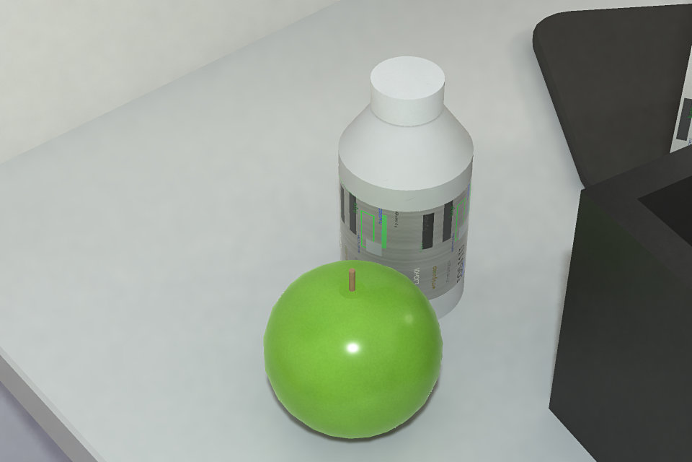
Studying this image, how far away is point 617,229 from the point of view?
43.8 cm

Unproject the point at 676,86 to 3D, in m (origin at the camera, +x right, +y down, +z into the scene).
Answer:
(0.178, -0.078, 0.682)

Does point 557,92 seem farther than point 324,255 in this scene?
Yes

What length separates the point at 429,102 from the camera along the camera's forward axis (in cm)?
50.2

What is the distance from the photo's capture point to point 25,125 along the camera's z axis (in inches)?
25.73

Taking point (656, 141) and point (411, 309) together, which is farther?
point (656, 141)

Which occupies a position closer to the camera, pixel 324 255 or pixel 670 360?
pixel 670 360

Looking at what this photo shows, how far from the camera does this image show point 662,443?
46.1 cm

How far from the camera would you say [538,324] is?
0.566 metres

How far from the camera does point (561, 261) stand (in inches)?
23.47

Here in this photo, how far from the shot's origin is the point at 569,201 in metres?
0.628

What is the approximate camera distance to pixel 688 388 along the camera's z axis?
43.4 cm

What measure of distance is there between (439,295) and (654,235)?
145 millimetres

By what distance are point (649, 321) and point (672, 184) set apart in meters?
0.051

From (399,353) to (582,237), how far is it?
82 mm

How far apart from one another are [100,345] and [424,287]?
0.145 meters

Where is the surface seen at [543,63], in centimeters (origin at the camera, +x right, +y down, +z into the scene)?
(11.0, -9.3, 70.2)
